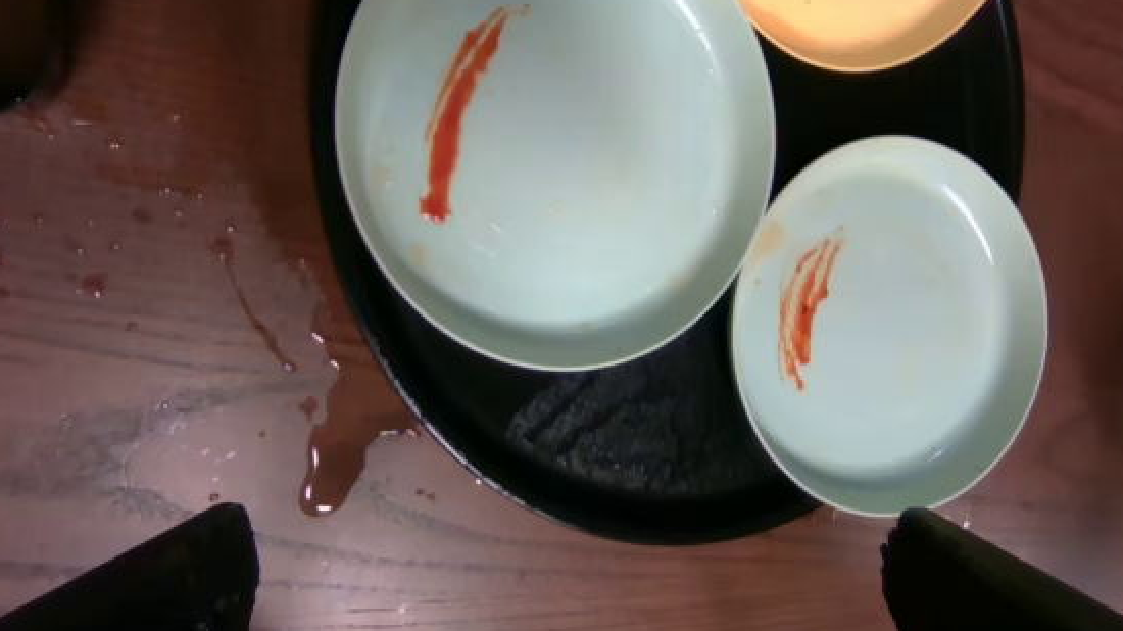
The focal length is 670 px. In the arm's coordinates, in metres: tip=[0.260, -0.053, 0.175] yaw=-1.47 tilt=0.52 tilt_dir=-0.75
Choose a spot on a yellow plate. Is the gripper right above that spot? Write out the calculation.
Yellow plate: at (858, 1)
Going straight down, the gripper lands at: (391, 346)
Gap right in the picture ≈ 0.217 m
Gap up in the picture ≈ 0.153 m
Picture right, in the arm's axes = (cos(yaw), sin(yaw)) = (cos(-1.47), sin(-1.47)) = (0.101, -0.995)
Picture up, in the arm's axes = (-sin(yaw), cos(yaw)) = (0.995, 0.101)
Move = gap right × picture right + gap up × picture up = 0.217 × (0.101, -0.995) + 0.153 × (0.995, 0.101) = (0.174, -0.200) m
New position = tip + move = (0.260, -0.053) + (0.174, -0.200) = (0.434, -0.253) m
Distance to move = √(0.174² + (-0.200)²) = 0.265 m
Lined up (within 0.02 m)? 0.265 ≥ 0.02, so no
